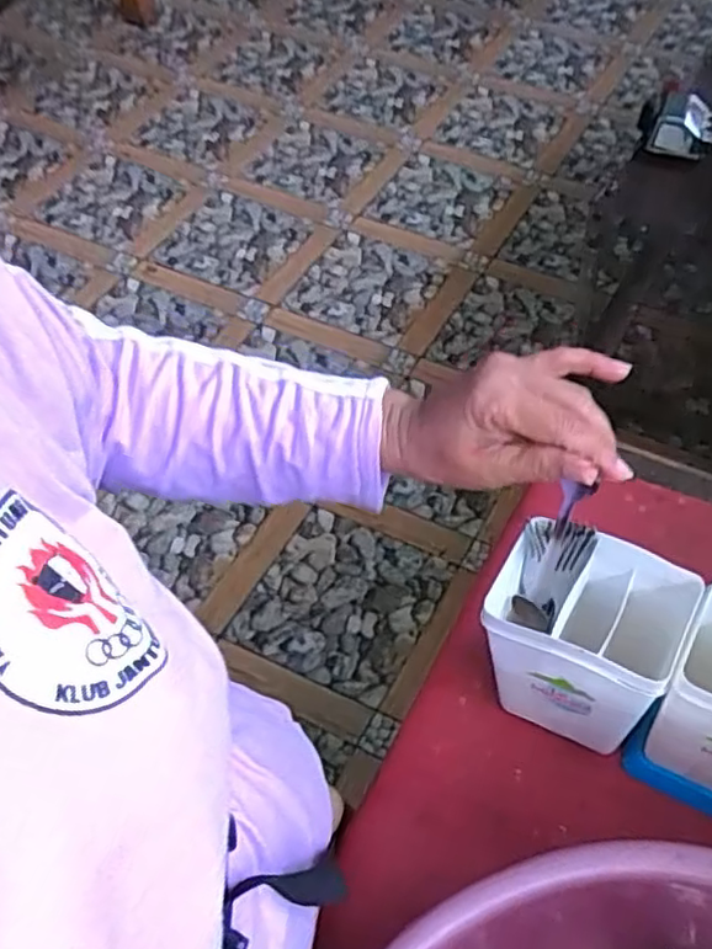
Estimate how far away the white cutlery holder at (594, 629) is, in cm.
55.1
